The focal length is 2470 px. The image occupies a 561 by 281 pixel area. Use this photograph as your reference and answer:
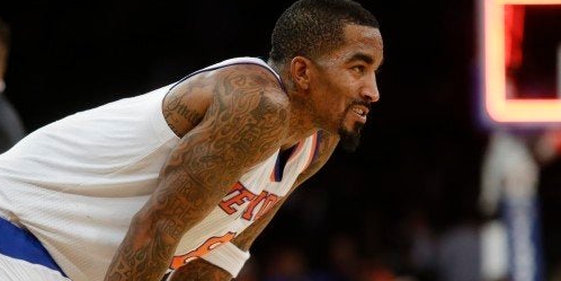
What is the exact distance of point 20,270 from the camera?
701 centimetres

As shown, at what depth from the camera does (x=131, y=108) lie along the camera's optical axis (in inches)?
279

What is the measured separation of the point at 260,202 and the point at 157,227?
104 cm

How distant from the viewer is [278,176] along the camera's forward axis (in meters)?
7.40

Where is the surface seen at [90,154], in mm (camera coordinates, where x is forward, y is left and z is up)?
(7028, 539, -38)

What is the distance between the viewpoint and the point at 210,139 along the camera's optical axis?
6429 mm

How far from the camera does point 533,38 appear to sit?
63.4 ft

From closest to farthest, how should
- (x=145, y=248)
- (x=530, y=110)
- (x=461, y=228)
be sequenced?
(x=145, y=248) < (x=530, y=110) < (x=461, y=228)

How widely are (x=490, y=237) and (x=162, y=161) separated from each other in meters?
18.4

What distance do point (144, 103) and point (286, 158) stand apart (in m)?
0.60

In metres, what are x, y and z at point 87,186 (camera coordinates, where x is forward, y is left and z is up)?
(6.99, 0.55, -0.13)

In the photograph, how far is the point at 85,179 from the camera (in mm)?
6997

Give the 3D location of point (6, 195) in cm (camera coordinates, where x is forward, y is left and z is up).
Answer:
(712, 79, -16)

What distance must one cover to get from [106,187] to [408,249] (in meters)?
16.9

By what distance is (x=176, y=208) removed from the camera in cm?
640

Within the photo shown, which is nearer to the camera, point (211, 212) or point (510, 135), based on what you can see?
point (211, 212)

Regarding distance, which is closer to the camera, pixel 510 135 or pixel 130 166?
pixel 130 166

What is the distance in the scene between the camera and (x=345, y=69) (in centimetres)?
696

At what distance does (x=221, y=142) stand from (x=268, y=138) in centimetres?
16

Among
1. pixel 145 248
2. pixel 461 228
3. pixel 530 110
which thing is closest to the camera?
pixel 145 248

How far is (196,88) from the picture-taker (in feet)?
22.0

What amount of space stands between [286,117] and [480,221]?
1838 centimetres

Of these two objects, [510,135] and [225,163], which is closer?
[225,163]
